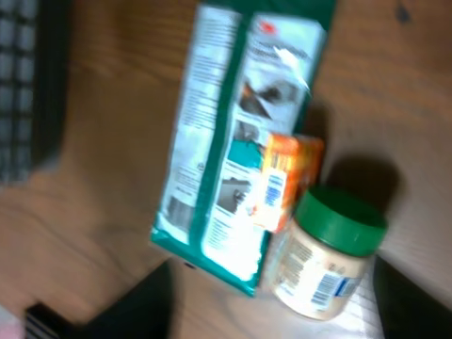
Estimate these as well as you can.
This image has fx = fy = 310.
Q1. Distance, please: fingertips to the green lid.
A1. 11.6 centimeters

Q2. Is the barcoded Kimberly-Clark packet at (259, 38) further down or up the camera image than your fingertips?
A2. up

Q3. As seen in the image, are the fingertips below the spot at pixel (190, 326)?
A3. no

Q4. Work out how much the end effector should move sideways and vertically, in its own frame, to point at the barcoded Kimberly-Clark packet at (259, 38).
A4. left: 0.7 centimeters / up: 6.4 centimeters

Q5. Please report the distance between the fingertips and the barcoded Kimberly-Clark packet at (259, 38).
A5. 22.8 centimeters

